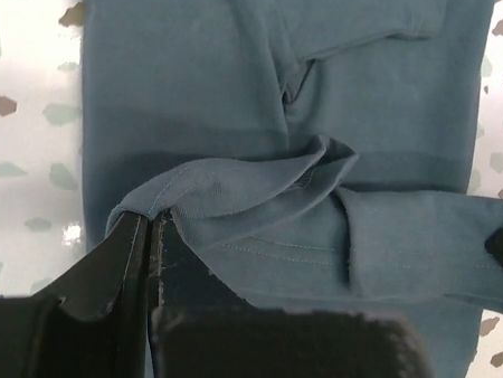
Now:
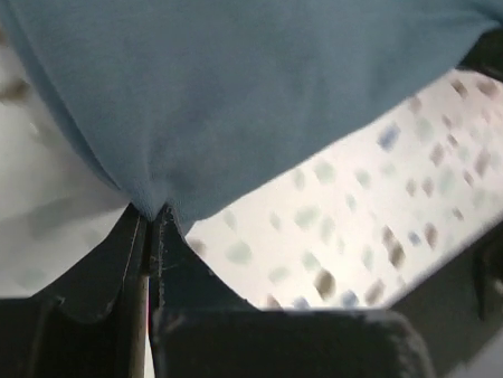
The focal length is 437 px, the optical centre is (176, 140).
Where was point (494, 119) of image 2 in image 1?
out of view
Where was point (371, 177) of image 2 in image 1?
out of view
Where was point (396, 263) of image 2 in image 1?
out of view
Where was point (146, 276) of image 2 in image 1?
on the gripper
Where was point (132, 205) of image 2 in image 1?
on the gripper
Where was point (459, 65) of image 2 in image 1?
out of view
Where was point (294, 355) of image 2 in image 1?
on the gripper
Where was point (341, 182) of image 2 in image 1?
out of view
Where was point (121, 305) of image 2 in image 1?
on the gripper
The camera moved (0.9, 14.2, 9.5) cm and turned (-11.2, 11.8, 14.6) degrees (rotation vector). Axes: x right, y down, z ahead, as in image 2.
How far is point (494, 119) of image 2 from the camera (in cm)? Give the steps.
Same point in image 1: out of view, so can't triangulate
Depth by eye ≈ 33.0 cm
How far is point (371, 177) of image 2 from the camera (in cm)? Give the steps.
Same point in image 1: out of view, so can't triangulate
Depth by eye ≈ 26.4 cm
